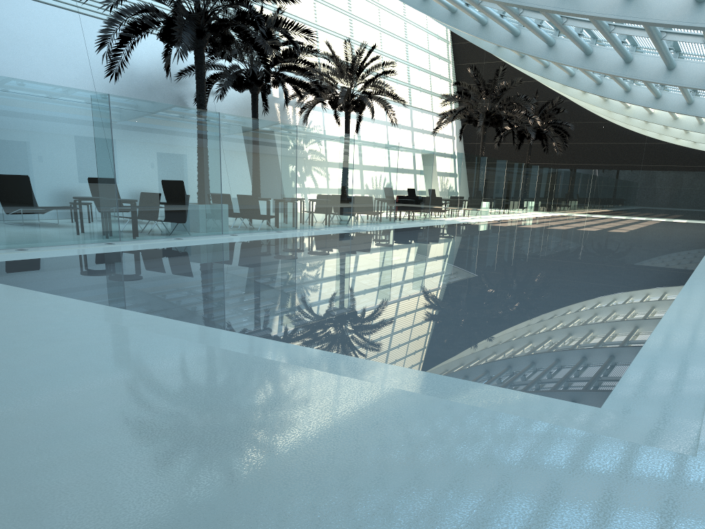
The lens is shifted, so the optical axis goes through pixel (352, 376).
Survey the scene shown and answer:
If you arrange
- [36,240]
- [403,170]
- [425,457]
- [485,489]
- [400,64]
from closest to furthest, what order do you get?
[485,489], [425,457], [36,240], [403,170], [400,64]

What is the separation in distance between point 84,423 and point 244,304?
357 centimetres

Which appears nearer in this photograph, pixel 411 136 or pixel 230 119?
pixel 230 119

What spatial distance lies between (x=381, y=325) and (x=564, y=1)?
6.96 meters

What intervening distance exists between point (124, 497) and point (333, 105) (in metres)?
24.9

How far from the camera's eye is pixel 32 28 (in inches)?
642

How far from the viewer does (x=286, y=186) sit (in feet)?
51.4

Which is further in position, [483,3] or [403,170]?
[403,170]

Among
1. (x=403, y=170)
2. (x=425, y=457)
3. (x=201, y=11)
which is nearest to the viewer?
(x=425, y=457)

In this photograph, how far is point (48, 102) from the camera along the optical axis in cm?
1006

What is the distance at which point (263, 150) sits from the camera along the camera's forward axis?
14.7 meters

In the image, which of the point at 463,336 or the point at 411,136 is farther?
the point at 411,136

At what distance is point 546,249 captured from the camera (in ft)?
46.2

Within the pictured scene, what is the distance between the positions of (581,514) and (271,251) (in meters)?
9.97

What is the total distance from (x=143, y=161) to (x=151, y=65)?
32.9 feet

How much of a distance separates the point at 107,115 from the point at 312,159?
649 cm

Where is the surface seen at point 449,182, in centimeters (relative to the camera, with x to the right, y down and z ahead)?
(394, -782, 2428)

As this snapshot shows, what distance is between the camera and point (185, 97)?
20736 mm

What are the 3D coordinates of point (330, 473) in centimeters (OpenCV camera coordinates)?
(-10, 44, 271)

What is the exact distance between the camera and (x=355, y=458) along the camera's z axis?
113 inches

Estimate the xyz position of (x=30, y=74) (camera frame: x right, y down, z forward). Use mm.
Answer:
(-8697, -8144, 16219)

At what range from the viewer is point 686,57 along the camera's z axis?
13.6 metres

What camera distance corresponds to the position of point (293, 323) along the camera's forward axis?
5751 millimetres
